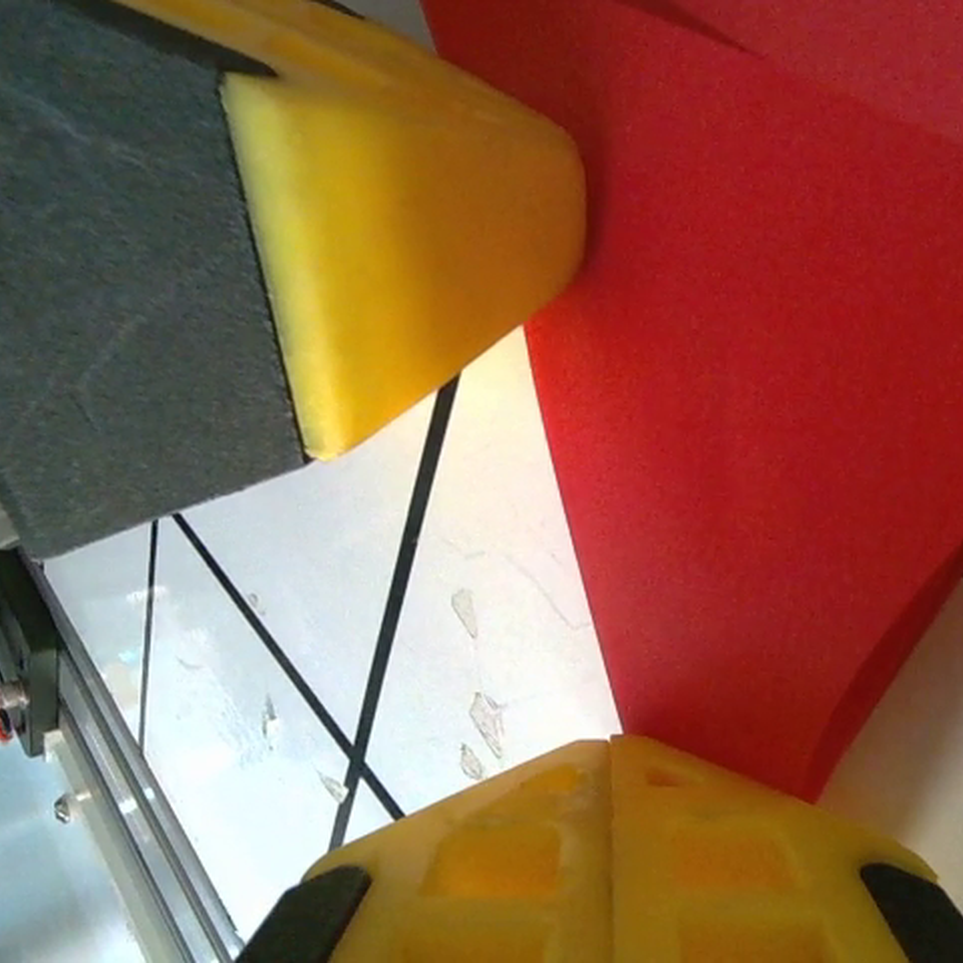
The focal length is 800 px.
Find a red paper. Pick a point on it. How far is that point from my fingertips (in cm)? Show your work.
Where the fingertips would meet: at (608, 782), depth ≈ 9.3 cm
Red paper: at (835, 322), depth ≈ 7.2 cm
Ahead = object depth − fingertip depth = 7.2 − 9.3 = -2.1 cm
Right of the fingertips ≈ 2.0 cm
Down from the fingertips ≈ -5.0 cm
Straight-line distance = √(ahead² + right² + down²) = √((-2.1)² + 2.0² + (-5.0)²) = 5.8 cm
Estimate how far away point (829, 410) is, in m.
0.074
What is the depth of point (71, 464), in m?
0.076
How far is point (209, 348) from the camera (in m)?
0.071
